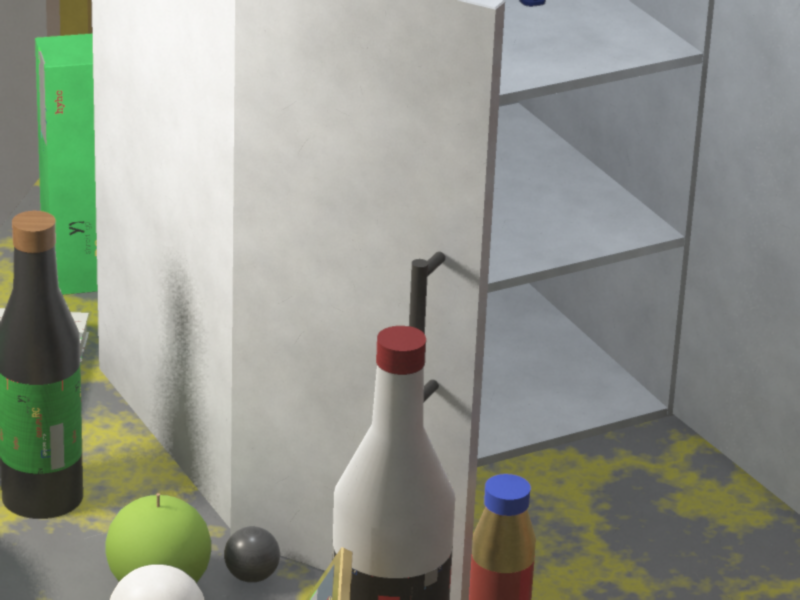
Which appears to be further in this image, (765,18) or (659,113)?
(659,113)

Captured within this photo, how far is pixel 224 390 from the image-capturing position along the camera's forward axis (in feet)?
6.56

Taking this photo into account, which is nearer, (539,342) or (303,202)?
(303,202)

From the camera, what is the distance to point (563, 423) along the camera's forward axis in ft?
7.13

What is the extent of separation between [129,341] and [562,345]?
35.9 cm

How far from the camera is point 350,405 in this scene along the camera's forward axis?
1.92m

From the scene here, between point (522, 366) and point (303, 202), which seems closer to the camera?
point (303, 202)

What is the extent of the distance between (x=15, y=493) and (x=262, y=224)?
308 millimetres

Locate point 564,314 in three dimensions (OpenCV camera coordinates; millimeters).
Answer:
(135, 12, 2316)

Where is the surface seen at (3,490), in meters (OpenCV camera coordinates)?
(-0.290, 0.139, 2.057)

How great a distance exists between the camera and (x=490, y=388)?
7.261 feet

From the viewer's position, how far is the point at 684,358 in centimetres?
216.8

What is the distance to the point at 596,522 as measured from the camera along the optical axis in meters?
2.07

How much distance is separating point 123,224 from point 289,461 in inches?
10.10

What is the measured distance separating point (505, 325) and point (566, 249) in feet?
0.70

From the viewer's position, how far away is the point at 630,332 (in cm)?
222.5

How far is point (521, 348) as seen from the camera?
2268mm
